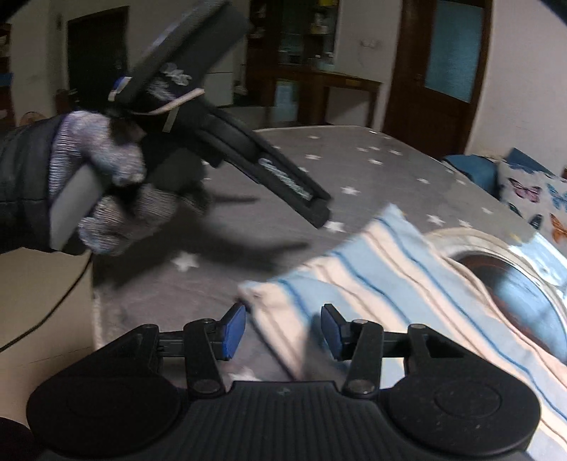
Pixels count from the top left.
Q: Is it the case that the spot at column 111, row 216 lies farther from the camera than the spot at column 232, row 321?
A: yes
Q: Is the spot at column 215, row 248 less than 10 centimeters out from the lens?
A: no
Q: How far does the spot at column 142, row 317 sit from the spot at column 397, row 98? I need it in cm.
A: 258.2
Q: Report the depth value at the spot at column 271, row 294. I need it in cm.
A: 18.5
